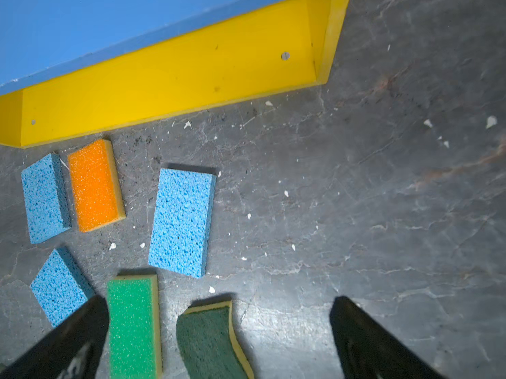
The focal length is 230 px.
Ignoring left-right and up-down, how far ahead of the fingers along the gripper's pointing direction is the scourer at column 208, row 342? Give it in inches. 3
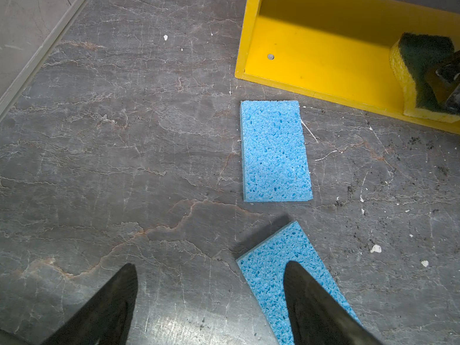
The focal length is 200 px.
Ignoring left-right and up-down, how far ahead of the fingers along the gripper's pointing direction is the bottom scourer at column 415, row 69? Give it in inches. 8
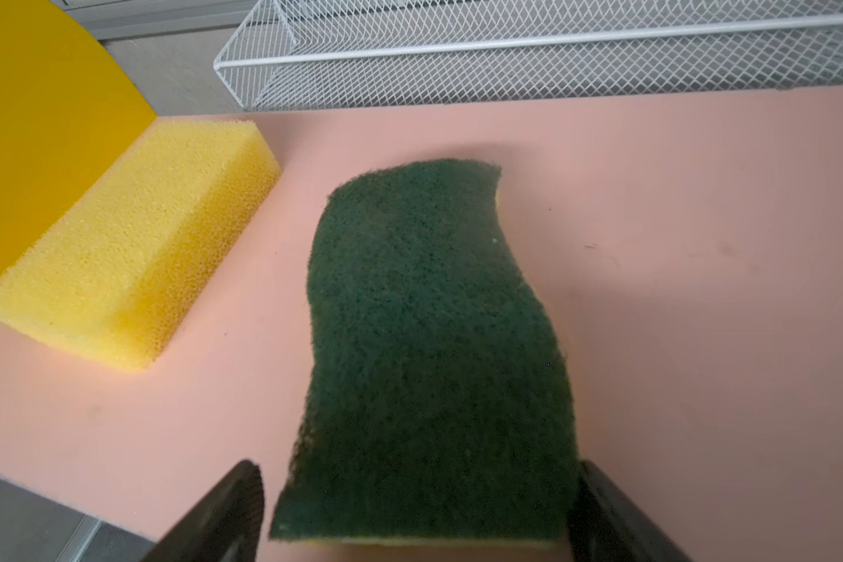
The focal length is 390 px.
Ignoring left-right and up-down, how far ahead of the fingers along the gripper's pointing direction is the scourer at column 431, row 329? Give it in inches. 1
